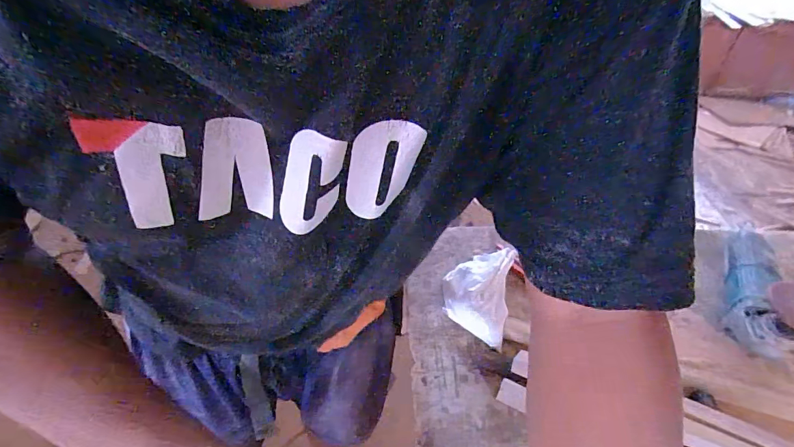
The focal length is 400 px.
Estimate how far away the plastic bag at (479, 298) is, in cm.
57.4
